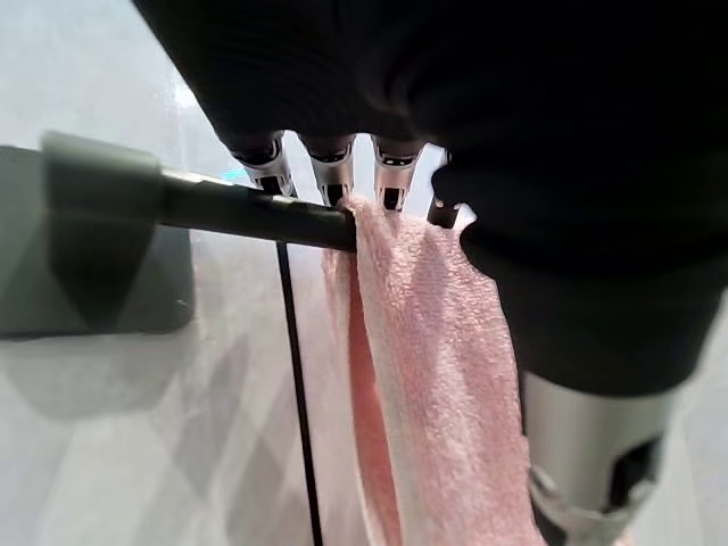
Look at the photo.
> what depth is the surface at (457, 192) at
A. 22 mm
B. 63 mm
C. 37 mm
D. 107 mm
B
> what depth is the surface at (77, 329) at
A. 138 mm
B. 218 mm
A
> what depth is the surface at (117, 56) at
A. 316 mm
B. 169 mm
B
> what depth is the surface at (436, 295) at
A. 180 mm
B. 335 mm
A
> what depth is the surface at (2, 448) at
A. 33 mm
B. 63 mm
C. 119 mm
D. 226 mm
C
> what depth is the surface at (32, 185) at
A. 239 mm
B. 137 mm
B
